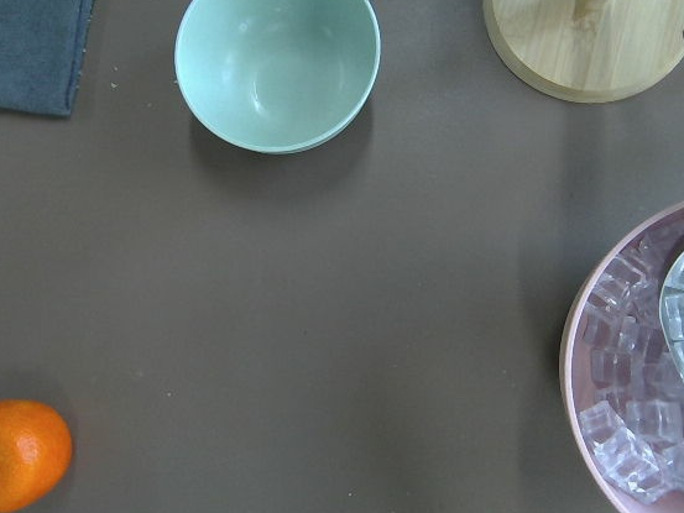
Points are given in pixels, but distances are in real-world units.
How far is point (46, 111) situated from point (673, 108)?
1.510 feet

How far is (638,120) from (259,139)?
268 mm

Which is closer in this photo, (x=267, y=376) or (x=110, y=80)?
(x=267, y=376)

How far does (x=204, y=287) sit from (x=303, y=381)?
0.10 metres

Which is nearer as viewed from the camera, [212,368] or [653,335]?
[653,335]

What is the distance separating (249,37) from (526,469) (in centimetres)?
35.9

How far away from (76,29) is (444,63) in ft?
0.92

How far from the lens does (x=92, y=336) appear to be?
16.66 inches

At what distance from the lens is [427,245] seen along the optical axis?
406mm

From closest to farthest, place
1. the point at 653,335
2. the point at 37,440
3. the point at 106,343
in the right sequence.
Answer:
the point at 653,335, the point at 37,440, the point at 106,343

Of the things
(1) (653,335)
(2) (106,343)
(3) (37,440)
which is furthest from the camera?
(2) (106,343)

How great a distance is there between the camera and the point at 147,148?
43.1 cm

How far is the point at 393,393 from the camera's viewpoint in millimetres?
400

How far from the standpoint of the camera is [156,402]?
1.361 feet

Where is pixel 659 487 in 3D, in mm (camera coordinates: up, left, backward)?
(-131, -180, -322)

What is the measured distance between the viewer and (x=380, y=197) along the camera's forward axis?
0.41 meters

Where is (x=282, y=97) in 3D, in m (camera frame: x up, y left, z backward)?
(0.116, 0.043, -0.413)

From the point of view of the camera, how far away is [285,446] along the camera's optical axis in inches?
15.90

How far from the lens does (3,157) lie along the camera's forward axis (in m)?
0.44

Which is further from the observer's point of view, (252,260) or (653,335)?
(252,260)

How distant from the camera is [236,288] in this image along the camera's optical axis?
416mm

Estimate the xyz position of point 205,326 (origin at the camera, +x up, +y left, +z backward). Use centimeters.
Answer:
(-5.1, 9.9, -41.6)

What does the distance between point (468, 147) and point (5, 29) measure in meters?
0.37
